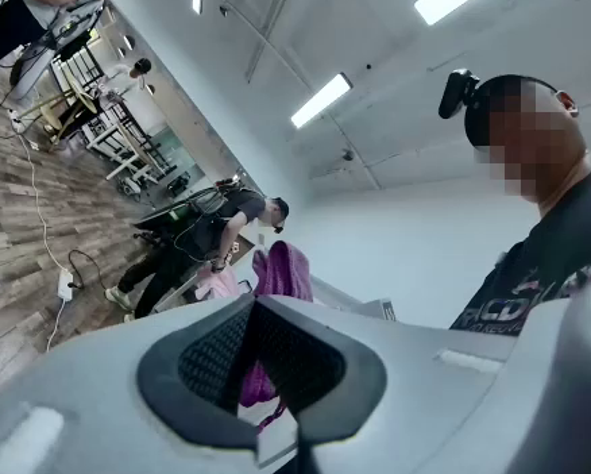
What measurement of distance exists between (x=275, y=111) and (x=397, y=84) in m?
2.446

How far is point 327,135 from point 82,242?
11.227 feet

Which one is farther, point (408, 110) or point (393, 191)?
point (393, 191)

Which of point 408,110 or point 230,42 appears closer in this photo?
point 408,110

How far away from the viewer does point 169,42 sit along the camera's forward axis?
8.102ft

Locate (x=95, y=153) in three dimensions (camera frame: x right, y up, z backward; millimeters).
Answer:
(-3533, 1369, -2354)

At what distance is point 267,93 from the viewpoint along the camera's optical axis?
329.1 centimetres

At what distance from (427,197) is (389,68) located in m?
1.454

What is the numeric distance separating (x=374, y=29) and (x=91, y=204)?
3.656m

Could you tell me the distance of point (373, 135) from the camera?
8.186ft

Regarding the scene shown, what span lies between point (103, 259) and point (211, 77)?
377.8 cm

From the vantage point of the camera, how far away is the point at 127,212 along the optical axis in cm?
249.2

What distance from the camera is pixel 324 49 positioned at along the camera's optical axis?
1976 mm

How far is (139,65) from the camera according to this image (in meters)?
1.351

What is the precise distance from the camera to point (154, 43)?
2.347m

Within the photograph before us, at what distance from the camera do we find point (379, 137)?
2444mm

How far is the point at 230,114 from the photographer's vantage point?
328.3 centimetres

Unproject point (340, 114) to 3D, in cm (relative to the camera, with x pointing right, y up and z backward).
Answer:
(70.3, 169.2, -259.4)

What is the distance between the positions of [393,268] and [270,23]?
3444 millimetres

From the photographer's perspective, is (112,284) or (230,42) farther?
(230,42)

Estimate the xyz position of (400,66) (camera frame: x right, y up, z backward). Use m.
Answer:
(1.195, 1.679, -1.641)
